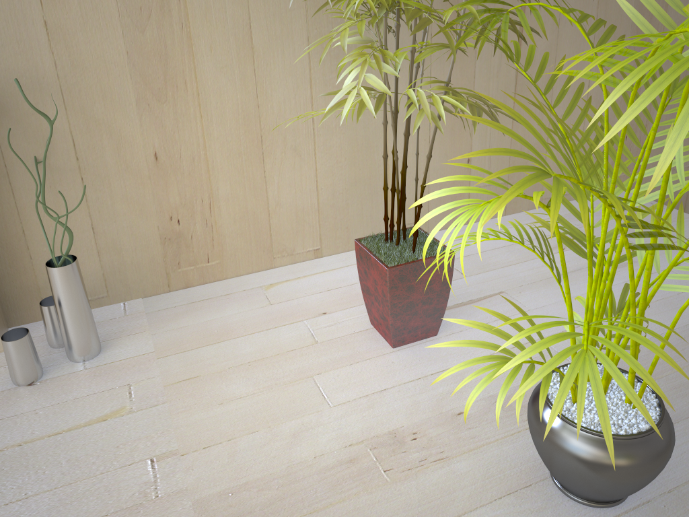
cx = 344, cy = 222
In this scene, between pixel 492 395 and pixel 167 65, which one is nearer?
pixel 492 395

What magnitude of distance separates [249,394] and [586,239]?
0.87 meters

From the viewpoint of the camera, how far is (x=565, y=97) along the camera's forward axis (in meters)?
2.36

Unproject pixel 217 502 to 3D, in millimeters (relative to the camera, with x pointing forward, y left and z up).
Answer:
(1177, 251, -553)

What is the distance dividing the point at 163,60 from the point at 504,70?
1214 millimetres

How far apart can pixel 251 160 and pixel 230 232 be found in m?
0.25

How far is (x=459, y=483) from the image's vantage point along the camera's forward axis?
120 centimetres

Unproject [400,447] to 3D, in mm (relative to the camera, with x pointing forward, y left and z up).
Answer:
(1292, -120, -488)

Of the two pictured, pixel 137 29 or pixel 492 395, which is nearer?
pixel 492 395

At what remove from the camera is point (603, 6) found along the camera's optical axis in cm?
227

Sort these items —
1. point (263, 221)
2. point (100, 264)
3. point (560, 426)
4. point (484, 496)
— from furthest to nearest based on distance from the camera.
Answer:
point (263, 221) > point (100, 264) > point (484, 496) > point (560, 426)

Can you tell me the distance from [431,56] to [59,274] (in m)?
1.36

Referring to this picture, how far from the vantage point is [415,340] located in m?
1.65

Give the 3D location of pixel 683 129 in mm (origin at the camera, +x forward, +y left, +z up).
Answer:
(524, -299, 82)

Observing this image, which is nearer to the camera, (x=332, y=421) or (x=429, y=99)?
(x=332, y=421)

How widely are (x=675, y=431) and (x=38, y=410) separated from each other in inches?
58.1

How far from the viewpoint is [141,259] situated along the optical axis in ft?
6.20

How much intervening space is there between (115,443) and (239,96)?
40.7 inches

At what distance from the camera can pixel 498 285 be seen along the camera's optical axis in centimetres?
192

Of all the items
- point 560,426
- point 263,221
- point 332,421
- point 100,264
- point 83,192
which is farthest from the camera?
point 263,221

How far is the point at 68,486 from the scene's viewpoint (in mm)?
1230

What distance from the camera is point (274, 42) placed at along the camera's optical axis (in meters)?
1.82

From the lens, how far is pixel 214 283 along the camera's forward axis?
2004mm
